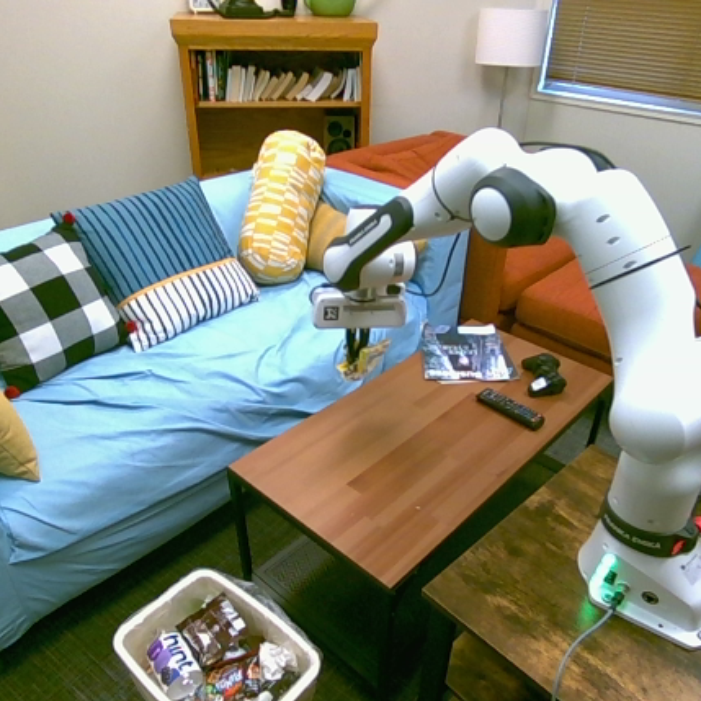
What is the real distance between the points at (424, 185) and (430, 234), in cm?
7.6
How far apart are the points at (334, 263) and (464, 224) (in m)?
0.260
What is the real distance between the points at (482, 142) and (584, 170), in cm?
14.5
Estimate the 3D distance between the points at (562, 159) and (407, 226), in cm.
26.2
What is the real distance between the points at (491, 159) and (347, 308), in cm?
51.4
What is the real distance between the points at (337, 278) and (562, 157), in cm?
45.0
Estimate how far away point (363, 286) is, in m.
1.182
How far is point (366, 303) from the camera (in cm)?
133.2
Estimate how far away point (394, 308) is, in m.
1.368
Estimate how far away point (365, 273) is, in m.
1.153
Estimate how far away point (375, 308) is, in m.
1.359
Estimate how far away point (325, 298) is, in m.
1.324
